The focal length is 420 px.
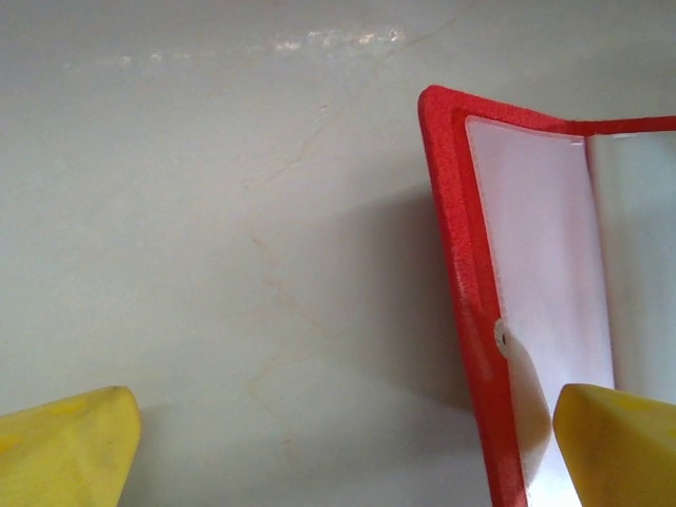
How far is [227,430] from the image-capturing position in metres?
0.109

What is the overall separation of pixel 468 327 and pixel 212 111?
85 mm

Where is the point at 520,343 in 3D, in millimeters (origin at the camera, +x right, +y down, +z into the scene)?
(41, 21, 94)

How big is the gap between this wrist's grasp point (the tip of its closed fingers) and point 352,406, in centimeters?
2.3

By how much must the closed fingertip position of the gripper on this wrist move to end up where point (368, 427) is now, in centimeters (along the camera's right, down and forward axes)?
(0.7, 1.4, 2.2)

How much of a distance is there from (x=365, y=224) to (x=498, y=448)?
6.3cm

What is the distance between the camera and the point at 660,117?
132 millimetres

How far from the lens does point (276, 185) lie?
11.3 cm

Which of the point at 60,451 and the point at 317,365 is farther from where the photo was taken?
the point at 317,365

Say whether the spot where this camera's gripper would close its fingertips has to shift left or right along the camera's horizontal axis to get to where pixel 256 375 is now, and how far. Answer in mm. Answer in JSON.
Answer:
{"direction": "left", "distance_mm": 24}

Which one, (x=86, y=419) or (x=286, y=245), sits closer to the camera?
(x=86, y=419)

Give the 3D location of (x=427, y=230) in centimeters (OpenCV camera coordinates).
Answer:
(2.6, -0.6, 12.0)

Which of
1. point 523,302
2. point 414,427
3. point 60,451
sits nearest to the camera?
point 60,451

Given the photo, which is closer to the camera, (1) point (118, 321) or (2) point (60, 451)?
(2) point (60, 451)

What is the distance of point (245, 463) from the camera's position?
0.110 m

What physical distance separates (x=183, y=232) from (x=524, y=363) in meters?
0.090

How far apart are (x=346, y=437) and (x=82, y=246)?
8.6 cm

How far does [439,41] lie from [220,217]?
0.270 feet

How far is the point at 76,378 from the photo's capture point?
4.08 inches

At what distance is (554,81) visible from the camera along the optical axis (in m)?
0.129

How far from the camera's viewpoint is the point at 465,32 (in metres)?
0.124

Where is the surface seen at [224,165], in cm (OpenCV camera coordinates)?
(-3.1, -2.3, 11.1)

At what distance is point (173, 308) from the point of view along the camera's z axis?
0.108 m

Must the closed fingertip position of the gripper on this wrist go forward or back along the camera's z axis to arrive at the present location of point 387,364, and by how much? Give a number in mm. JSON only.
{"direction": "forward", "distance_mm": 24}

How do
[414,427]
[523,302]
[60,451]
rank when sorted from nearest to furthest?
[60,451], [523,302], [414,427]

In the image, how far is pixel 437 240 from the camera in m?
0.121
